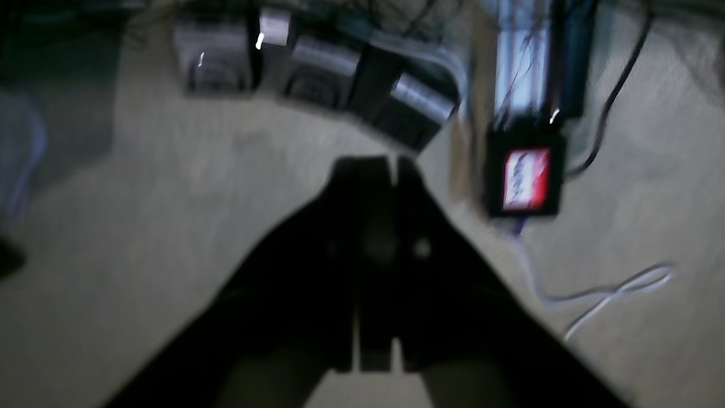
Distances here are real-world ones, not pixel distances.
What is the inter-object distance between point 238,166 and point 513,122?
0.348m

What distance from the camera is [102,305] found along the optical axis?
791mm

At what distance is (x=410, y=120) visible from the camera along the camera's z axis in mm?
599

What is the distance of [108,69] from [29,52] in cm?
9.2

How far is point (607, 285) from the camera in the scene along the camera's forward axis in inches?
29.32

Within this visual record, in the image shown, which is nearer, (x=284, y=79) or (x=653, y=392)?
(x=284, y=79)

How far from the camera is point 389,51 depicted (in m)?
0.567

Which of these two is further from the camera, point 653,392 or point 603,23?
point 653,392

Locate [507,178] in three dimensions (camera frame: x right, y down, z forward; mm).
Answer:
(165, -29, 570)

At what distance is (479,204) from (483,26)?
0.741 feet

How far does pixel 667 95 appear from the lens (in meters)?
0.601

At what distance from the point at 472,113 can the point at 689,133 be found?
10.93 inches

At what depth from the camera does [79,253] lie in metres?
0.744

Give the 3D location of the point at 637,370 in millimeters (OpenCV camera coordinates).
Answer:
(465, 281, 831)

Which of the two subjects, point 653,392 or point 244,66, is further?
point 653,392

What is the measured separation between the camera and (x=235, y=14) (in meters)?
0.562

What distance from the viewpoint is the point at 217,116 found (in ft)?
2.068

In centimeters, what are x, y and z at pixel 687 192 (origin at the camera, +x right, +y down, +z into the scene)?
(43.2, -1.5, 65.8)

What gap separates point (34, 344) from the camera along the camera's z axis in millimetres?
835

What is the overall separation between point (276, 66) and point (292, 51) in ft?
0.093

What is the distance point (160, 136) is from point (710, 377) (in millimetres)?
943
